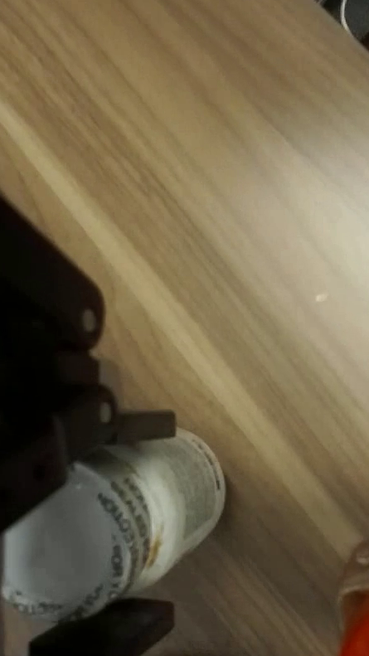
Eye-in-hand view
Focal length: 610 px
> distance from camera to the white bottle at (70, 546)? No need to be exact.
14 cm
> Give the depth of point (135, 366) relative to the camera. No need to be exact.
25 cm
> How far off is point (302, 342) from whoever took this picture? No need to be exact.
23 cm
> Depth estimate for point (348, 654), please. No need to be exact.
11 cm
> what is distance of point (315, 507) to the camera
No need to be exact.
22 cm
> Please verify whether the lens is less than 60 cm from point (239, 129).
yes
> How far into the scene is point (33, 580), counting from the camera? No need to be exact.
14 cm
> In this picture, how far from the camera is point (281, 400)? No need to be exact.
23 cm
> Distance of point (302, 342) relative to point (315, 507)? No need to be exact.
6 cm
